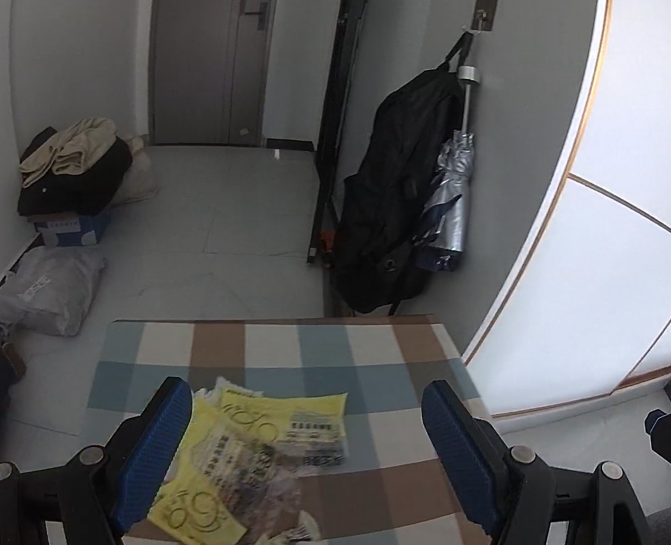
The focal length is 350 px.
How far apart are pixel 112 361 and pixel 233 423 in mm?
180

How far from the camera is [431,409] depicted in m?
0.105

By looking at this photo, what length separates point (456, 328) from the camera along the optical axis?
557 millimetres

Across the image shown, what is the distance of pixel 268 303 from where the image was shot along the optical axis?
3.592ft

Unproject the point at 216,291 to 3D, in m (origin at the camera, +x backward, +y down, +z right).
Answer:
(-1.088, 0.061, -0.387)

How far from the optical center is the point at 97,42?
47.88 inches

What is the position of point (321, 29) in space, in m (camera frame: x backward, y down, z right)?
(-1.957, -1.667, -0.051)

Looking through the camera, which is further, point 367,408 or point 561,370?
point 561,370

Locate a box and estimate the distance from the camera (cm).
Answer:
[74, 231], 109.4 cm

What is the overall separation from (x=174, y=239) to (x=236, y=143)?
139.3cm

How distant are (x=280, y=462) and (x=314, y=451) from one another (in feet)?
0.186

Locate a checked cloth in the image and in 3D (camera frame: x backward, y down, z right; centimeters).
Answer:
(362, 351), at (-41.5, 9.6, 3.4)

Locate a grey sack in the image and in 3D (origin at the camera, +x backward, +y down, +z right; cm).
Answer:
[40, 295], at (-72.0, 4.9, -82.4)

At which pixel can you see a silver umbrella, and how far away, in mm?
[452, 205], 505 mm

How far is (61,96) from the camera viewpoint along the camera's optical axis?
3.438 ft

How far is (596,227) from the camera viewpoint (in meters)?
0.415

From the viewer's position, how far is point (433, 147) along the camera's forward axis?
1.692ft

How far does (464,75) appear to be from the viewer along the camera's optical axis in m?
0.474

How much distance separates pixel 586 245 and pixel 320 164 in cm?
191.5

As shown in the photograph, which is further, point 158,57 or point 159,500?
point 158,57

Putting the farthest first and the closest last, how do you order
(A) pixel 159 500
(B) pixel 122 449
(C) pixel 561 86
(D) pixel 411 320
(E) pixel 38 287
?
1. (E) pixel 38 287
2. (D) pixel 411 320
3. (C) pixel 561 86
4. (A) pixel 159 500
5. (B) pixel 122 449
